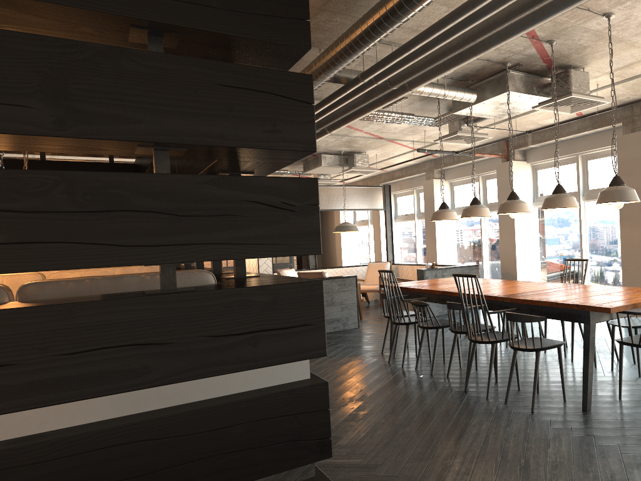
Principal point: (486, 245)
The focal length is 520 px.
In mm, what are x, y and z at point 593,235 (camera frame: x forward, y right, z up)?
(8598, 1774, 164)

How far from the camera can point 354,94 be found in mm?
4903

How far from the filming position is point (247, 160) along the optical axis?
6.81ft

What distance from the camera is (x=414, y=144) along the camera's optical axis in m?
9.68

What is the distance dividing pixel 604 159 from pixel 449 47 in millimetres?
5023

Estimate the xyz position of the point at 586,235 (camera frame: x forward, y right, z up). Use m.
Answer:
(8.70, 1.68, 0.17)

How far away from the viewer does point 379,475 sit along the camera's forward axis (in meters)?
2.97

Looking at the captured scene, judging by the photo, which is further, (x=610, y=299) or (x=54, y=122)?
(x=610, y=299)

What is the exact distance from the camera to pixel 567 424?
363 cm

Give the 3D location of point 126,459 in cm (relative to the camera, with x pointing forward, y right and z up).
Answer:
(160, -110, -65)

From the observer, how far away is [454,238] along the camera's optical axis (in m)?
11.9

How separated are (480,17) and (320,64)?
174 cm

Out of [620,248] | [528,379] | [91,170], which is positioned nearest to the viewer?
[528,379]

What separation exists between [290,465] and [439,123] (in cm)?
507

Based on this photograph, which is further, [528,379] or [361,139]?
[361,139]

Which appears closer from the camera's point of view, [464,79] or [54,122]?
[54,122]

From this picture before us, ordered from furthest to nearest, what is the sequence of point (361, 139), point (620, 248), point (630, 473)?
point (361, 139) > point (620, 248) > point (630, 473)

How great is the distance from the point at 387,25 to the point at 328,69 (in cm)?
107

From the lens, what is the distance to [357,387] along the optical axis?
4793 mm

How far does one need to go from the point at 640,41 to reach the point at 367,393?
4095mm

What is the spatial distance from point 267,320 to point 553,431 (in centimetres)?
228

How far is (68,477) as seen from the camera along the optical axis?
4.96 ft

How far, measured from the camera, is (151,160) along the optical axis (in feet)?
13.7
